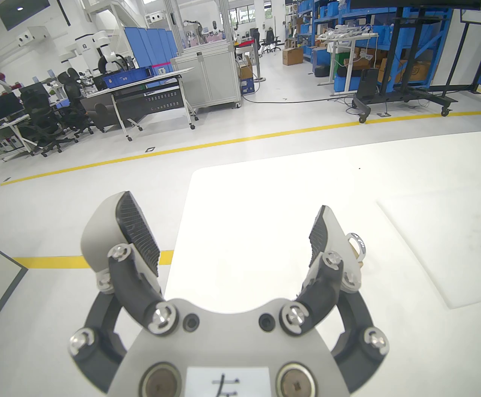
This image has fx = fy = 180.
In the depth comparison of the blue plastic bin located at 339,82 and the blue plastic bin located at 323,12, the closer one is the blue plastic bin located at 339,82.
